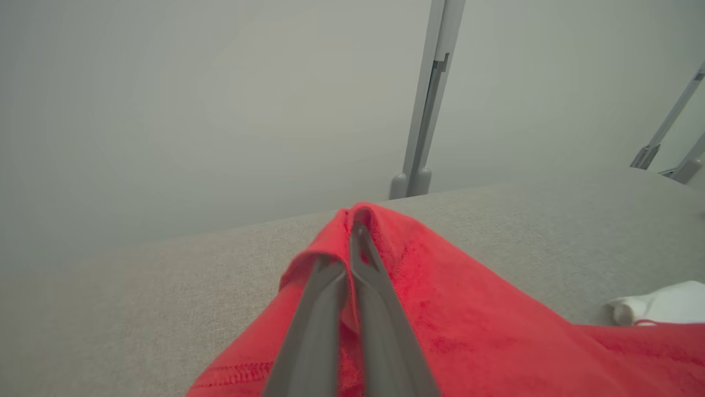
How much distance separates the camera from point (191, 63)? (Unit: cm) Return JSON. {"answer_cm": 40.1}
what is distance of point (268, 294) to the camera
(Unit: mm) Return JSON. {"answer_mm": 234}
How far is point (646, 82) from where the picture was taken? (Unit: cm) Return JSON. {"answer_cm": 75.4}
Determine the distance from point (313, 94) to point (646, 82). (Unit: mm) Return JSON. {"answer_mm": 996}
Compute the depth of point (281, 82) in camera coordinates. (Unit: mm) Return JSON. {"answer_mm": 462}
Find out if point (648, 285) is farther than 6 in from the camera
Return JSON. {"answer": true}
